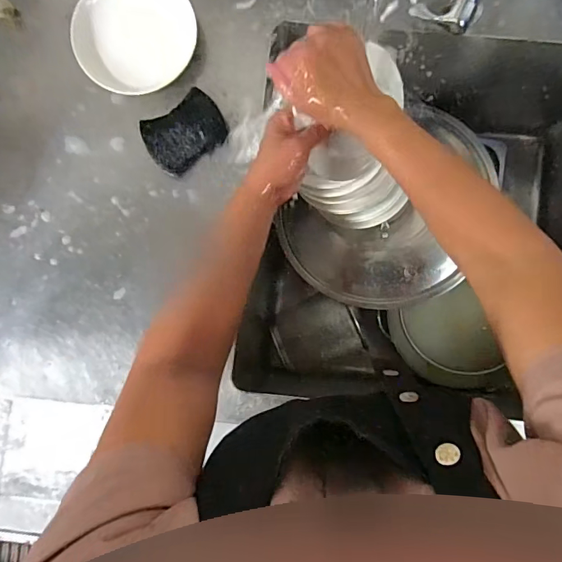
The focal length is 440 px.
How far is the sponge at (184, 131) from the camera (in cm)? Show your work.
Edge pixels: (149, 154), (220, 109)
Physical size ≈ 9.9 cm
Size in the image = √((220 − 149)² + (154 − 109)²) = 84 px
Distance = focal length × physical size ÷ size in the image = 440 × 9.9 ÷ 84 = 51.9 cm
